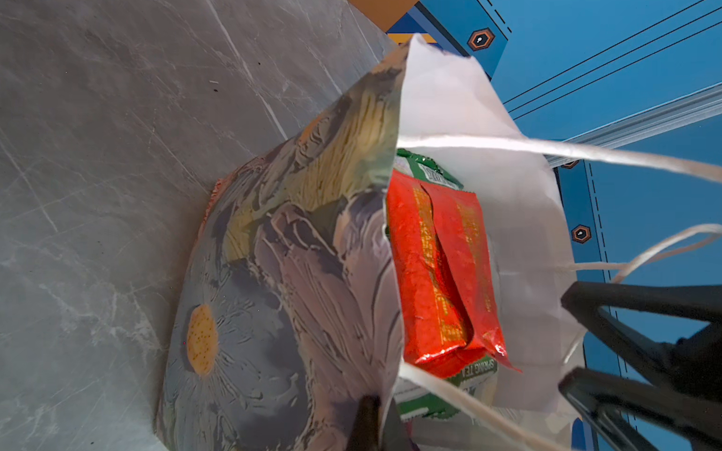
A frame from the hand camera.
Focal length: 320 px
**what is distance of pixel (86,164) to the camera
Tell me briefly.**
The camera is 26.6 centimeters from pixel (86,164).

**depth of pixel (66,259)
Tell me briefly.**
About 24.6 centimeters.

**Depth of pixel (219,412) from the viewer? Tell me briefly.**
The depth is 15.5 centimeters.

